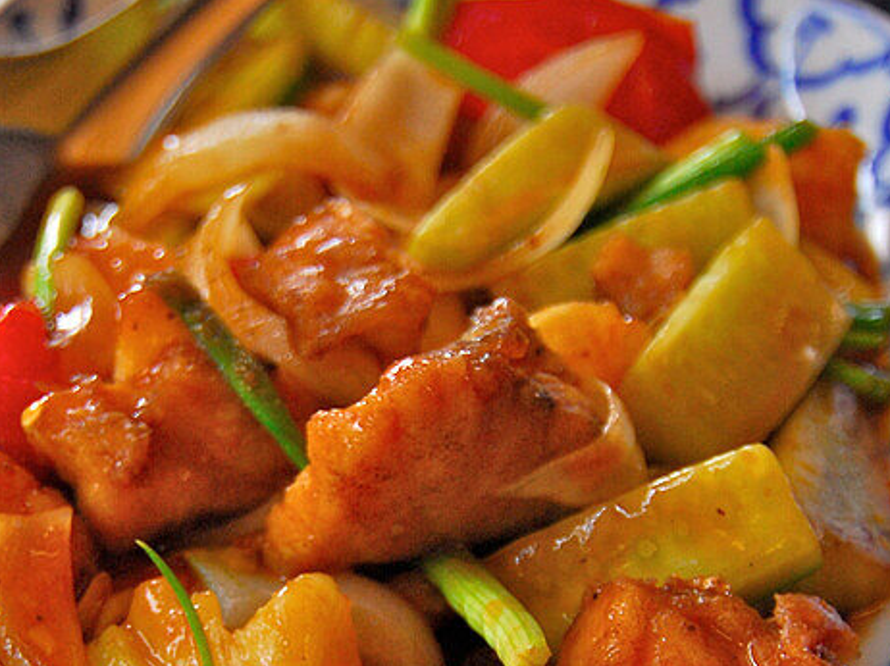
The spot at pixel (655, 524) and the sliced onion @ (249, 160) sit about 9.8 centimeters from each other.
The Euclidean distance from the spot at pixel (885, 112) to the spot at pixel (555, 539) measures 12.3 centimeters.
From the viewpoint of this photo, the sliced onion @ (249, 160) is 28.5 centimeters away.
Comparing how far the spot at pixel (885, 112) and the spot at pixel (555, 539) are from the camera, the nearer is the spot at pixel (555, 539).
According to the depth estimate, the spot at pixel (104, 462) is 23.2 centimeters from the camera.
